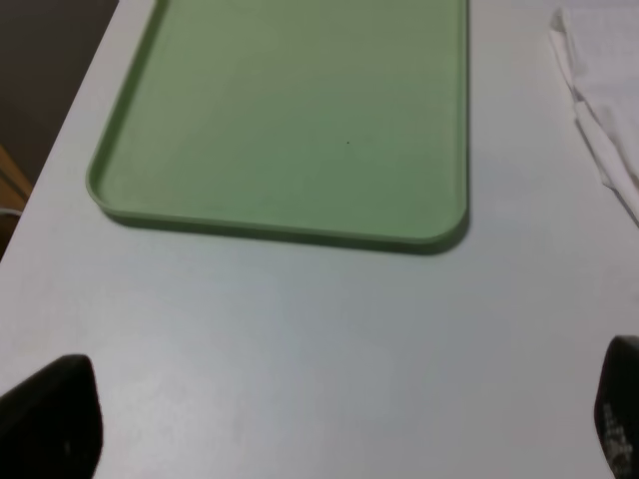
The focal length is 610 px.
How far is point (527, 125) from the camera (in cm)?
45.9
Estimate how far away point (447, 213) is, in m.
0.417
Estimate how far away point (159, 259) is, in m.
0.404
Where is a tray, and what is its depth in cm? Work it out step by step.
Location: (289, 120)
Endpoints: (107, 125), (468, 126)
Size in pixels = sqrt((468 - 107)^2 + (126 - 125)^2) = 361 px
Real size: about 26.8 cm
Distance from the camera = focal length * real size / size in pixels = 610 * 26.8 / 361 = 45.3 cm
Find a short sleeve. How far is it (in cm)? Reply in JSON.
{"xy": [605, 99], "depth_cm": 46.9}
